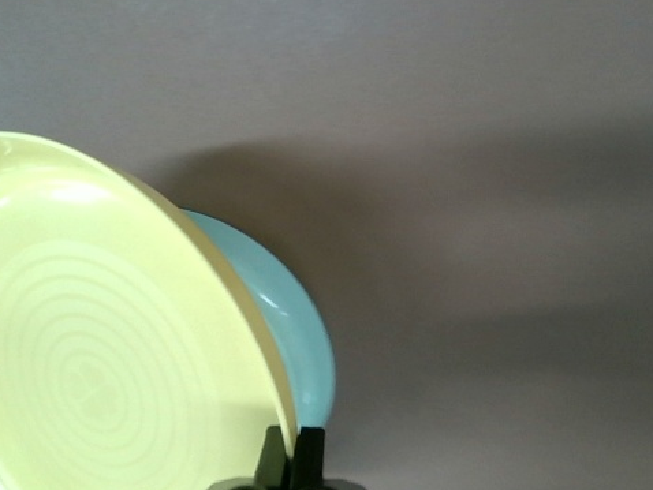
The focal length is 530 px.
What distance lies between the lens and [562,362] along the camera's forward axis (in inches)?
10.21

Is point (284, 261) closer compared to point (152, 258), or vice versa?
point (152, 258)

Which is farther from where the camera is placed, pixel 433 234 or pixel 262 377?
pixel 433 234

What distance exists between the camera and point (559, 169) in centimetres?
23.2

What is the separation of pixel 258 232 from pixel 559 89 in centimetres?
15.3

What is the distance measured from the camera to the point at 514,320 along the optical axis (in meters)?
0.258

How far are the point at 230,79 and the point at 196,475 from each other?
0.567 feet

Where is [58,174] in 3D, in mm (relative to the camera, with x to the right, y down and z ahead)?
(-88, -23, 174)

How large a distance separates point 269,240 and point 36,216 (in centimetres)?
11.5

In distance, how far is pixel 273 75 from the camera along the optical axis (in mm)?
246

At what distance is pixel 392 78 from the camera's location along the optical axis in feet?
0.773

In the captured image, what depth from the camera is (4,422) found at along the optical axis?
0.214 m

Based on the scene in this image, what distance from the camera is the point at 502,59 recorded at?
0.735ft

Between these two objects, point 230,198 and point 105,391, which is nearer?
point 105,391

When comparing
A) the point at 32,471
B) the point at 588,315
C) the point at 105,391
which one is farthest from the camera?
the point at 588,315

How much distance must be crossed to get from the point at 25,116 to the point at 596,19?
27.5 cm

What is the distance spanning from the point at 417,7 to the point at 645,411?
223 mm

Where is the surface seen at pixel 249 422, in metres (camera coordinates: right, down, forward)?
(-0.025, 0.058, 0.170)

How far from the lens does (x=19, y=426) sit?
213 millimetres

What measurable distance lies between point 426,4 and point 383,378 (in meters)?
0.184

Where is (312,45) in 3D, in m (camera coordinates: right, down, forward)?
(-0.006, -0.089, 0.239)

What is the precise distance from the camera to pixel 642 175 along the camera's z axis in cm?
22.6

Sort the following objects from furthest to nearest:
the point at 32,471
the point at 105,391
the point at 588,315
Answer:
1. the point at 588,315
2. the point at 32,471
3. the point at 105,391
